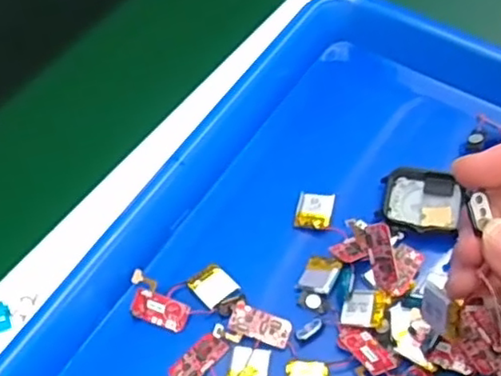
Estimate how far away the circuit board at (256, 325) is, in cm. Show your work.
Opposite edges: (231, 314), (289, 338)
Actual span ≈ 3.2 cm
Span in pixels = sqrt((289 - 231)^2 + (338 - 314)^2) = 63 px
Focal length ≈ 640 px
Distance = focal length * actual span / span in pixels = 640 * 3.2 / 63 = 32.5 cm
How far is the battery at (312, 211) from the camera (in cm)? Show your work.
Opposite edges: (295, 211), (333, 211)
Actual span ≈ 2.0 cm
Span in pixels = 333 - 295 = 38 px
Distance = focal length * actual span / span in pixels = 640 * 2.0 / 38 = 33.7 cm
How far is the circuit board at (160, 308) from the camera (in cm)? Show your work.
Opposite edges: (132, 300), (187, 320)
Actual span ≈ 3.0 cm
Span in pixels = sqrt((187 - 132)^2 + (320 - 300)^2) = 59 px
Distance = focal length * actual span / span in pixels = 640 * 3.0 / 59 = 32.5 cm
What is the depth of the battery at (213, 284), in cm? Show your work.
Opposite edges: (197, 298), (229, 274)
Actual span ≈ 2.1 cm
Span in pixels = sqrt((229 - 197)^2 + (298 - 274)^2) = 40 px
Distance = focal length * actual span / span in pixels = 640 * 2.1 / 40 = 33.6 cm
